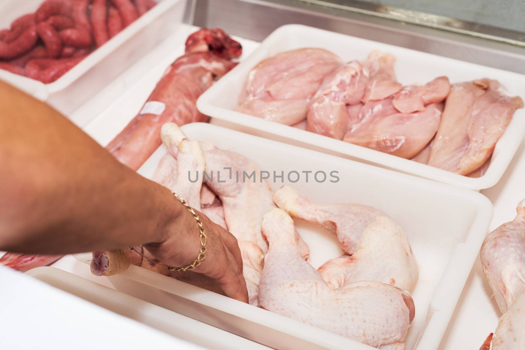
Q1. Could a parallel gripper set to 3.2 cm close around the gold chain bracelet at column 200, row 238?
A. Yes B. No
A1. B

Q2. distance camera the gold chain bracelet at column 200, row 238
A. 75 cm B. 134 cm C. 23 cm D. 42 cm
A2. A

